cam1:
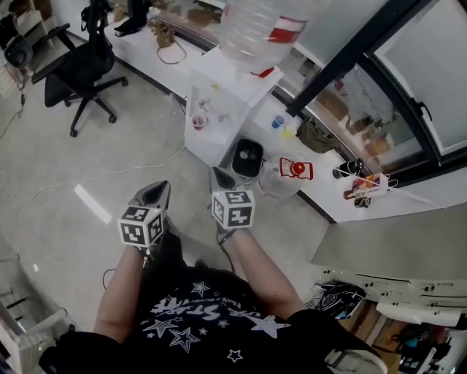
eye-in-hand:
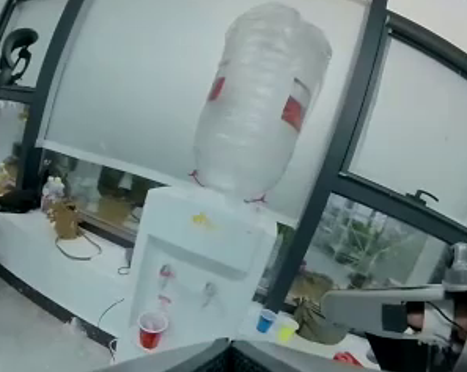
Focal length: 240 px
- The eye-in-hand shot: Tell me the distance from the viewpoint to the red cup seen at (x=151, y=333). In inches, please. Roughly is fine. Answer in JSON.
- {"value_in": 19}
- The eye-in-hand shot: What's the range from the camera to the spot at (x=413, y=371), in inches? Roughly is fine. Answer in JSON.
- {"value_in": 5}
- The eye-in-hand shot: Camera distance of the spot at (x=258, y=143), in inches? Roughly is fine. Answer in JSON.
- {"value_in": 21}
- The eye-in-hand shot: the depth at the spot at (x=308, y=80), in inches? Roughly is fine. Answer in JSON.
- {"value_in": 21}
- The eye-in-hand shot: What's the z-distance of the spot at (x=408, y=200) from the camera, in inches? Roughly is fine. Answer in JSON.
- {"value_in": 38}
